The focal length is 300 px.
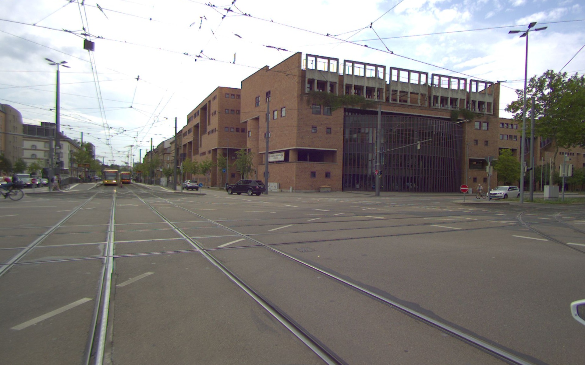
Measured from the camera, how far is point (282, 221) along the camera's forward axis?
36.0 feet

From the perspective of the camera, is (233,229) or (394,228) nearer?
(233,229)

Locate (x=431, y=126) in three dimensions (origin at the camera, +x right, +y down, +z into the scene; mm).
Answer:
(22132, -9070, 48580)

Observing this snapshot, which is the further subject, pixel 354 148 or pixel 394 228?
pixel 354 148

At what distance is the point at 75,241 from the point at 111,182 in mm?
58826

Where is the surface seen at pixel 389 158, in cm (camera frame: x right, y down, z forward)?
(1486, -392, 4692)

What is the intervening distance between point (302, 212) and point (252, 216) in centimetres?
289

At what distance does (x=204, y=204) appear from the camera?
17.5m

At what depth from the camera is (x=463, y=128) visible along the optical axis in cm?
5431

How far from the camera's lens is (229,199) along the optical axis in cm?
2138

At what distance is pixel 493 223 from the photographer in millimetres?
11761

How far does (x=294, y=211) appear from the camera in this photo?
1430 centimetres

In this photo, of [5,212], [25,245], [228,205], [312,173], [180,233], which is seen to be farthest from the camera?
[312,173]

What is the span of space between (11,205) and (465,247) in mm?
19325

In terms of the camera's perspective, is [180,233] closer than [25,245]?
No

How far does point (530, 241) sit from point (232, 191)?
29.6 metres

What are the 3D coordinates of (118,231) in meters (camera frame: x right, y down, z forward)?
(-5.04, 1.27, 8.57)

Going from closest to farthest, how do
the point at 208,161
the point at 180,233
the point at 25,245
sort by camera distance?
the point at 25,245
the point at 180,233
the point at 208,161

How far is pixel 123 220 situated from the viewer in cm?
1068

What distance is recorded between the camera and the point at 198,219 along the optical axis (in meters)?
11.3

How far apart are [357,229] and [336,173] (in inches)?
1492

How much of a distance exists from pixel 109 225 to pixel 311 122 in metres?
38.4

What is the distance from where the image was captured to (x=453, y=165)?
52.5 m
